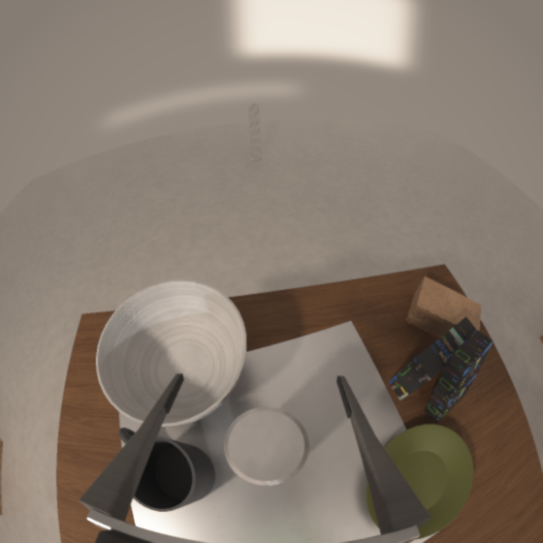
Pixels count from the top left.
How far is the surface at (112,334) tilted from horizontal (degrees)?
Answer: 77
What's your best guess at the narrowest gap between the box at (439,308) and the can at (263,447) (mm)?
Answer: 246
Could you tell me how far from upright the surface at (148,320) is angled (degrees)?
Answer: 31
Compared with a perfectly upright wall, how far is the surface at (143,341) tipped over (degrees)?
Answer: 41
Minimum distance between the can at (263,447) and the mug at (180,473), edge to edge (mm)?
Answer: 39
